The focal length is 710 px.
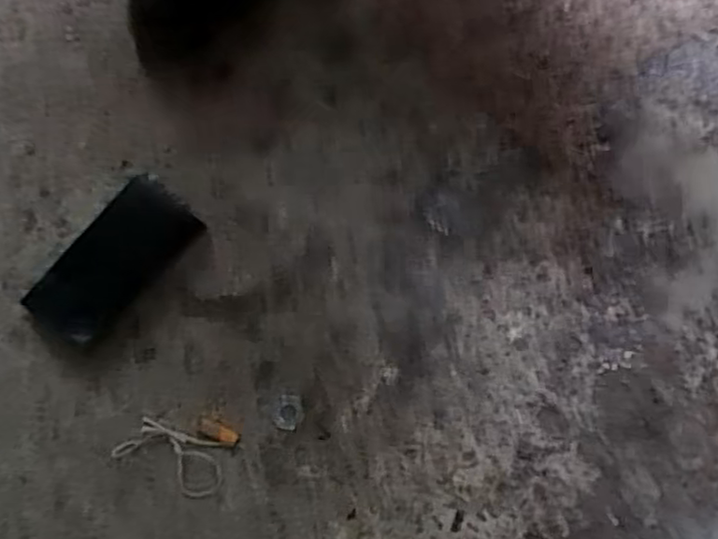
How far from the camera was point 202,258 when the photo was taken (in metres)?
0.55

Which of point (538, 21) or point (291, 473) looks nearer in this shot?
point (291, 473)

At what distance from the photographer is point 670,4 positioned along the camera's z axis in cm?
61.6

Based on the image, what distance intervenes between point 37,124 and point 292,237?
234 mm

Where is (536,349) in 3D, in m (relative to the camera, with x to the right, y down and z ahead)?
(0.134, 0.060, 0.534)

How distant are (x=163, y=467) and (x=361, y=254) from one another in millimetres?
214

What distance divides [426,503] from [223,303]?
0.696ft

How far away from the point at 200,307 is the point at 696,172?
16.23 inches

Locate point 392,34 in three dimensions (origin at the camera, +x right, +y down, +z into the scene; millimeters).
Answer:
(28, -201, 605)

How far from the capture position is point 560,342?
0.54 m

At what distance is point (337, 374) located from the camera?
0.53 meters

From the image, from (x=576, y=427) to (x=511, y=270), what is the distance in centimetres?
12.6

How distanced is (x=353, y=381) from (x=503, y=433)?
11.6 cm

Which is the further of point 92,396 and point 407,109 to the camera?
point 407,109

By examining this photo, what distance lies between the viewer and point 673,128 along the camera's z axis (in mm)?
587

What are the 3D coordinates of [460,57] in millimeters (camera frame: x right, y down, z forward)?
(86, -180, 602)

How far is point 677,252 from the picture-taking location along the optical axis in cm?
55.6

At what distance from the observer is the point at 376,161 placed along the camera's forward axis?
0.58m

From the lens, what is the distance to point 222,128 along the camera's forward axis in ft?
1.92

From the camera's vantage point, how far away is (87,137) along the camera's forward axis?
0.58 metres
